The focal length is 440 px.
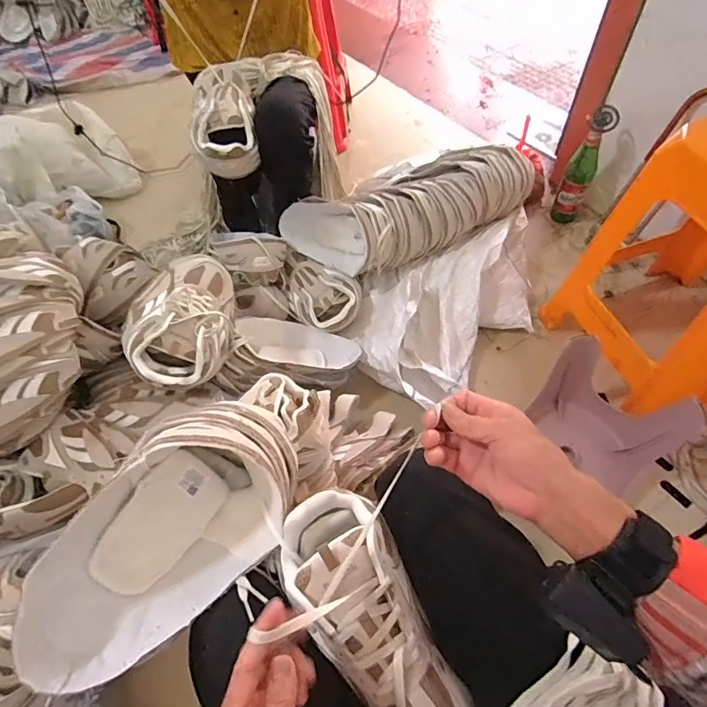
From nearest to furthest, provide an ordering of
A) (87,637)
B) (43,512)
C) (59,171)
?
(87,637) → (43,512) → (59,171)

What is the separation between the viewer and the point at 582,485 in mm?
315

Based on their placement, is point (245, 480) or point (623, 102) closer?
point (245, 480)

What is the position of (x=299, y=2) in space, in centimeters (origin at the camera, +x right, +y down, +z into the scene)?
(-12.7, -82.1, 102.7)

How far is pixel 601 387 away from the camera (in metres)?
1.042

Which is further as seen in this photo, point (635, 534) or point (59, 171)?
point (59, 171)

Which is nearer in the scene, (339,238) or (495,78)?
(339,238)

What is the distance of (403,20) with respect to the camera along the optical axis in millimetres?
2300

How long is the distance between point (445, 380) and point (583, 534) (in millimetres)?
629

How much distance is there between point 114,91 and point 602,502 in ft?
8.154

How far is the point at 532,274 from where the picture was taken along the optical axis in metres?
1.161

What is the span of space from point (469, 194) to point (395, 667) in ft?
3.033

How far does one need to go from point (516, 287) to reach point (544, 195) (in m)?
0.455

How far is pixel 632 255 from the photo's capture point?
3.918 ft

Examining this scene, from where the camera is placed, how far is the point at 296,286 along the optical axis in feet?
3.423

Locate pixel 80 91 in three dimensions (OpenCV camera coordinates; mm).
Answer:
(-1250, -1200, 2015)

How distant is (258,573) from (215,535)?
0.206 feet

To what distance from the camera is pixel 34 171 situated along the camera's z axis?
4.375 ft

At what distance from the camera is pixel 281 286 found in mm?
1100

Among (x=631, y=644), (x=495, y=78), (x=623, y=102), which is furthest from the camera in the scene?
(x=495, y=78)

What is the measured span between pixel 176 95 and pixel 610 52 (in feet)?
5.666

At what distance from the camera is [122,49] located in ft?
6.869

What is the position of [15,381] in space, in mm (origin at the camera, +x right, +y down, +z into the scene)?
(-524, 43, 682)
